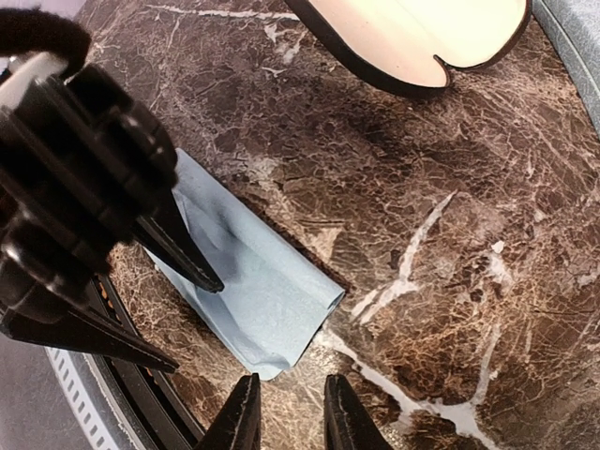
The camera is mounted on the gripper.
Question: What's the range from the camera to the spot at pixel x=459, y=292?
(a) 8 cm
(b) 12 cm
(c) 3 cm
(d) 5 cm
Answer: b

Question: What distance separates the spot at pixel x=57, y=416 from the spot at pixel x=459, y=292?
(a) 34 cm
(b) 47 cm
(c) 67 cm
Answer: a

Question: Need the closer of the spot at pixel x=365, y=201 and the spot at pixel x=480, y=257 to the camera.
(a) the spot at pixel x=365, y=201
(b) the spot at pixel x=480, y=257
Answer: b

Question: How far is the spot at pixel x=509, y=246 located from the spot at pixel x=509, y=67?
(a) 5 cm
(b) 9 cm
Answer: b

Question: Quick check: how far is the spot at pixel x=365, y=201 from the spot at pixel x=473, y=60?
(a) 5 cm
(b) 3 cm
(c) 9 cm
(d) 1 cm
Answer: c

